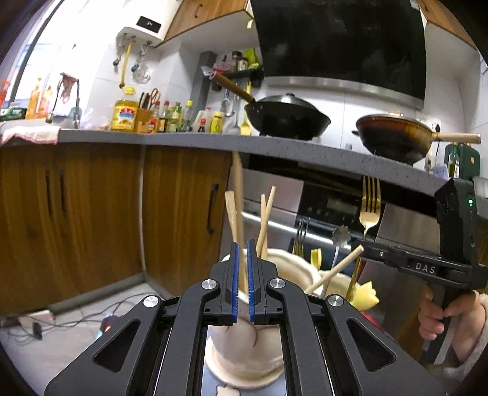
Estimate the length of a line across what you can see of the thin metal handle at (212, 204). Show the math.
Physical span ≈ 15.0 cm
Opposite edges: (209, 233), (215, 183)
Apparent span = √((215 - 209)² + (233 - 183)²) = 50 px
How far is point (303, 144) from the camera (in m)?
0.363
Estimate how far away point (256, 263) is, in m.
0.097
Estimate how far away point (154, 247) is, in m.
0.754
